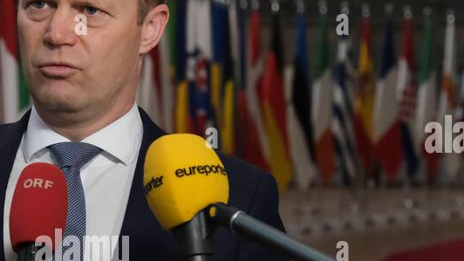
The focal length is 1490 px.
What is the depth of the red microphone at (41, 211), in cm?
149.9
